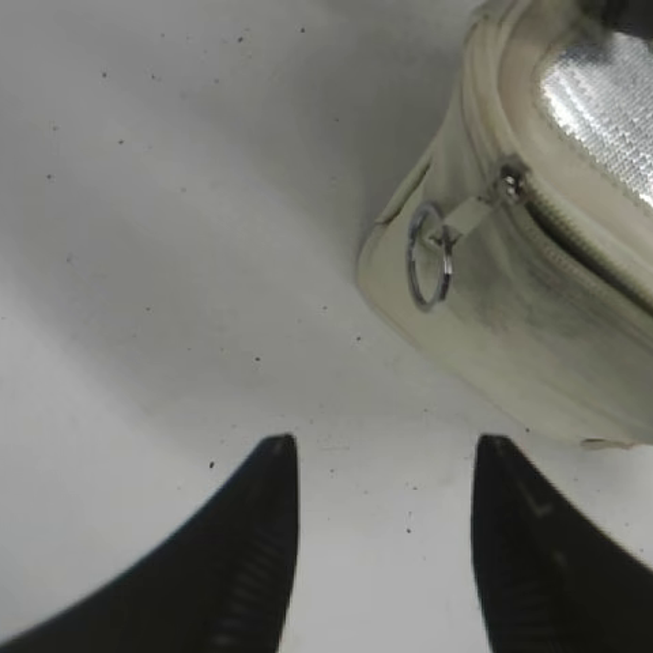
In the wrist image, what vertical offset does the zipper located at (x=577, y=238) have from the end effector's pointing axis? Use centimetres.
up by 3.6

Moving forward 3 cm along where it's aimed, does the hand stay short of the zipper located at (x=577, y=238)? Yes or no?
yes

On which side, left or right, of the fingers is the zipper located at (x=577, y=238)?
right

